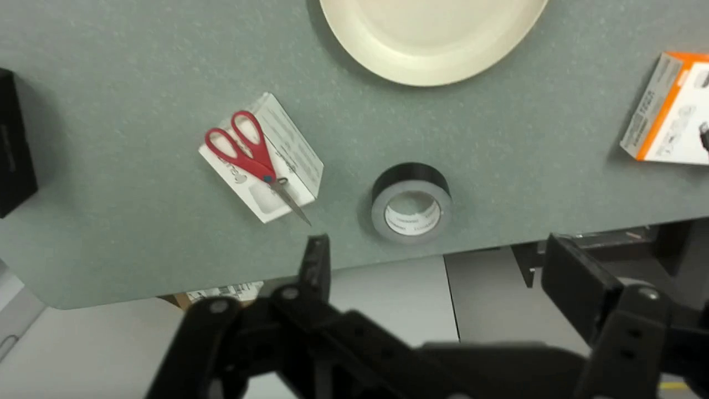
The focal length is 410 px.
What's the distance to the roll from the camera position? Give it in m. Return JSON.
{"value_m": 0.625}
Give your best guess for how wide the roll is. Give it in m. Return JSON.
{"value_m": 0.109}
